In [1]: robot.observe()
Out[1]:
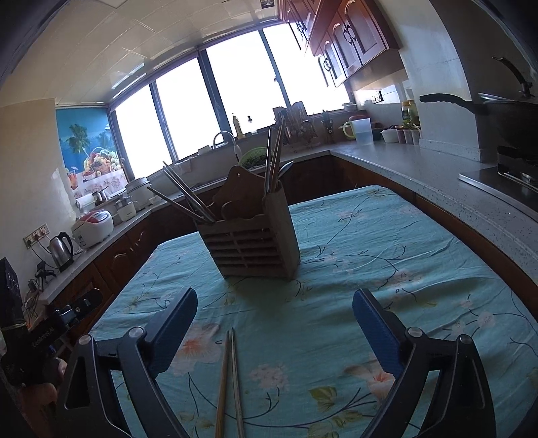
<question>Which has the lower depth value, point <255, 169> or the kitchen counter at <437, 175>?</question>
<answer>the kitchen counter at <437, 175></answer>
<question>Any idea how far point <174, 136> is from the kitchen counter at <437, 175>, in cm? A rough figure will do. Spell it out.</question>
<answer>two hundred eleven centimetres</answer>
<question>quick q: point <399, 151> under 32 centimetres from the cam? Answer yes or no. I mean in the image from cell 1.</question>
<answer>no</answer>
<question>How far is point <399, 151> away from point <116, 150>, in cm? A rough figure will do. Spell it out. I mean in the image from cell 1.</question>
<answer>two hundred fifty-three centimetres</answer>
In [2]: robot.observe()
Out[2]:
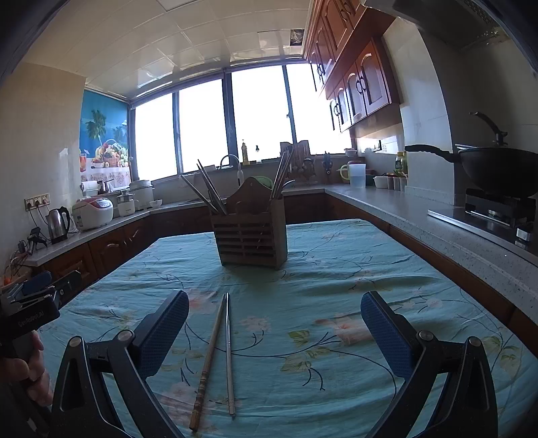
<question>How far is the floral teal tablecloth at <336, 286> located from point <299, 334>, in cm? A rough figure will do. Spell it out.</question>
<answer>eleven centimetres</answer>
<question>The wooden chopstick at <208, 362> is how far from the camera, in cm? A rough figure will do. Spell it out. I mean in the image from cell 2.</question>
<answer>eighteen centimetres</answer>
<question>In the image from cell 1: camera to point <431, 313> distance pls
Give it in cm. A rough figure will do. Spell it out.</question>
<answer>sixteen centimetres</answer>
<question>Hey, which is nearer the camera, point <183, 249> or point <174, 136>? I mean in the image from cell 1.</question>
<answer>point <183, 249></answer>
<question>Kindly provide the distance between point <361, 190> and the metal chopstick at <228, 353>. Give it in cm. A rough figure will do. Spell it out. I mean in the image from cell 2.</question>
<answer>one hundred two centimetres</answer>
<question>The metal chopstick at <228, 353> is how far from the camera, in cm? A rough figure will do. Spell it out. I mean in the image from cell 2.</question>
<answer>nineteen centimetres</answer>
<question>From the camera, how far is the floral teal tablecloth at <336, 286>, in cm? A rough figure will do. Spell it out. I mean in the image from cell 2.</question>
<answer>twenty-nine centimetres</answer>
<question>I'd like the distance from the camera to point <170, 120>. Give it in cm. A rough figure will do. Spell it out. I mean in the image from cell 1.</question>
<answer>one hundred sixty-seven centimetres</answer>
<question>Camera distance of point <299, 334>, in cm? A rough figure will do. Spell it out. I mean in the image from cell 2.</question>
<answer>twenty-one centimetres</answer>
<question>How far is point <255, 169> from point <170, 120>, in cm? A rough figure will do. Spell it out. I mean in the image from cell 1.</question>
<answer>one hundred twenty-five centimetres</answer>
